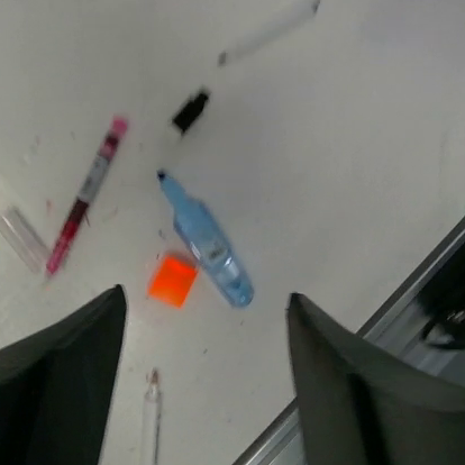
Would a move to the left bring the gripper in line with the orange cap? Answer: yes
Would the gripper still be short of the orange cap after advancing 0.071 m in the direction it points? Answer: yes
